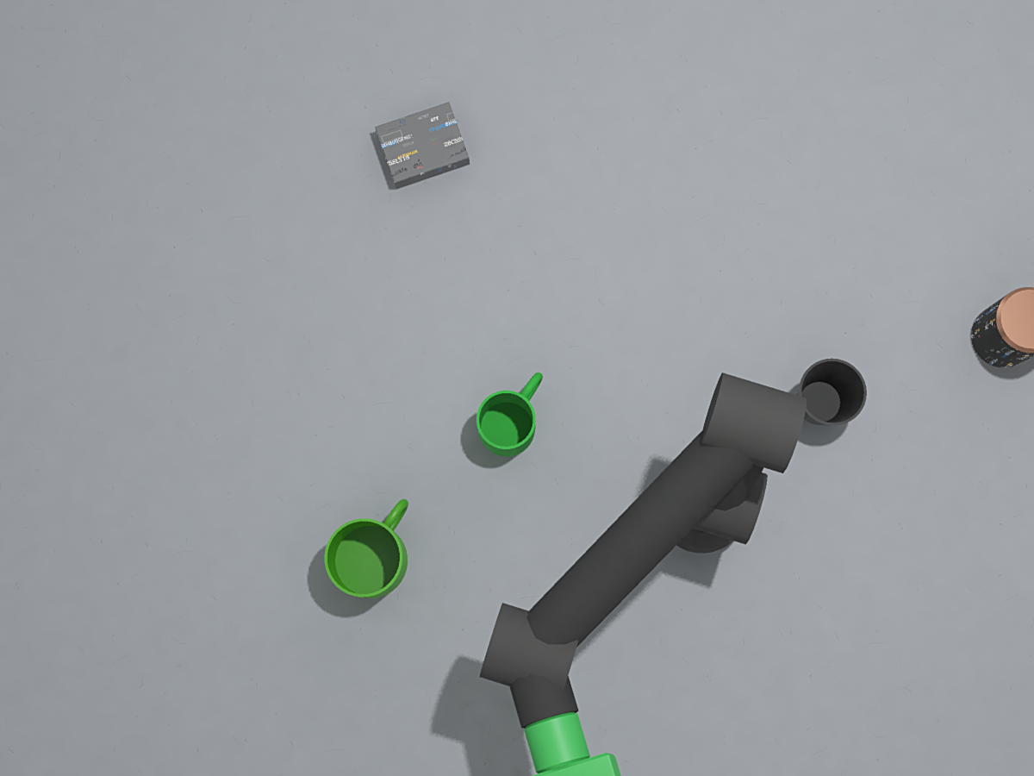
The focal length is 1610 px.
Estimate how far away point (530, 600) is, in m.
1.836
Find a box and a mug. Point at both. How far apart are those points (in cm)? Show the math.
Box: pixel (422, 145), depth ≈ 188.7 cm
Mug: pixel (508, 420), depth ≈ 186.3 cm
Difference in the image plane ≈ 33.7 cm
Depth difference = 188.7 - 186.3 = 2.4 cm
Distance = sqrt(difference in the image plane^2 + depth difference^2) = sqrt(33.7^2 + 2.4^2) = 33.8 cm
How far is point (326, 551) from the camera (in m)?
1.764
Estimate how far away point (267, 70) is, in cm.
193.1
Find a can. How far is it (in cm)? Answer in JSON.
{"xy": [1005, 329], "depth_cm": 176.9}
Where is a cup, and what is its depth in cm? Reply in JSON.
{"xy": [832, 392], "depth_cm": 186.6}
